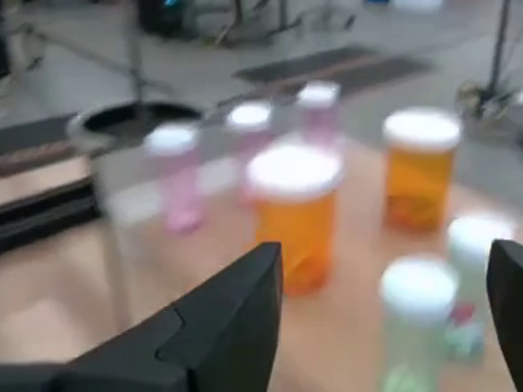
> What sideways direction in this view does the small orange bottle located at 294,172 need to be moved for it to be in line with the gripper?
right
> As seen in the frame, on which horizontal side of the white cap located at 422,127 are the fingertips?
left
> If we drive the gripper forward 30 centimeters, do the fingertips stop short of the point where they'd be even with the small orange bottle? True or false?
False.
